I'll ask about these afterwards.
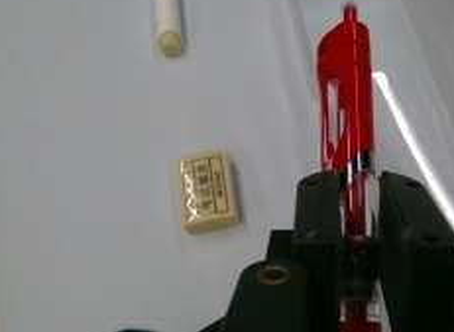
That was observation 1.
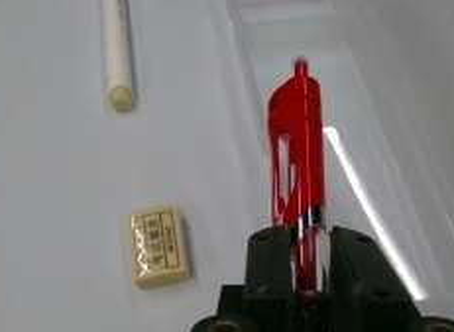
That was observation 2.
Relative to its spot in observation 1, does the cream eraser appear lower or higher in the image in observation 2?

Lower.

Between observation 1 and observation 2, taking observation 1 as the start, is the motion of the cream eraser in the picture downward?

Yes.

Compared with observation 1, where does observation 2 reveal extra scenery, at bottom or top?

Top.

